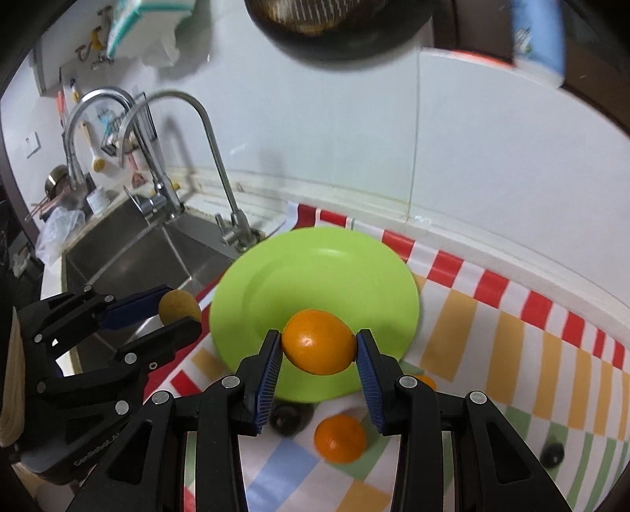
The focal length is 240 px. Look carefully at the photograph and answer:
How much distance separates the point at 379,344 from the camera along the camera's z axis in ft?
0.67

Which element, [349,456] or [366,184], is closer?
[349,456]

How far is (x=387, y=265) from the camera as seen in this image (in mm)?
264

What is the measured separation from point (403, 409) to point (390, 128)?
0.25 metres

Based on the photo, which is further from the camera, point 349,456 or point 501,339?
point 501,339

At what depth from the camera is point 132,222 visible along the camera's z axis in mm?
659

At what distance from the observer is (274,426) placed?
0.16 meters

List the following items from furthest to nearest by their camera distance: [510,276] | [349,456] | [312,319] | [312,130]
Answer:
[312,130], [510,276], [349,456], [312,319]

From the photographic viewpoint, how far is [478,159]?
0.18 meters

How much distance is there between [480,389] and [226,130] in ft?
1.66

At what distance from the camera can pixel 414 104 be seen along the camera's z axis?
0.607 feet

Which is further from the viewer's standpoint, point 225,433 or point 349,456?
point 349,456

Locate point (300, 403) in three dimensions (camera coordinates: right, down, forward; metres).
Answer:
(-0.016, 0.113, 0.186)

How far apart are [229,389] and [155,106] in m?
0.68

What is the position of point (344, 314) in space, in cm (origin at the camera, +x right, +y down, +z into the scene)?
(2.6, 4.3, 24.0)

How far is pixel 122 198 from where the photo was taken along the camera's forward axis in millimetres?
662

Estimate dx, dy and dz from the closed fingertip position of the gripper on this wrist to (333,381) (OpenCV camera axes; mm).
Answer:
(11, 54, 55)

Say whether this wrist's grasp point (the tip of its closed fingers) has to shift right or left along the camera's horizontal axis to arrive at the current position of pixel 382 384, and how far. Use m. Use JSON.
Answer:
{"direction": "right", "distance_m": 0.020}

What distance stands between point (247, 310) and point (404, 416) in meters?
0.22

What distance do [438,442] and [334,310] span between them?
199 millimetres

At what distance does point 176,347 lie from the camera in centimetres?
11.2

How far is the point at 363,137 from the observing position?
244 mm

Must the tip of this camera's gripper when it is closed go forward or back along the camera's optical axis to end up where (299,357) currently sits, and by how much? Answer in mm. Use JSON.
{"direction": "back", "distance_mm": 23}

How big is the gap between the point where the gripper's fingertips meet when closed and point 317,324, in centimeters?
2.4

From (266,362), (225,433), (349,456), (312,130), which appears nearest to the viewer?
(225,433)

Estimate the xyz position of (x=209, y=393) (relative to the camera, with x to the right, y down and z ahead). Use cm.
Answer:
(-3.6, 4.1, 6.7)

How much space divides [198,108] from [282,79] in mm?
111
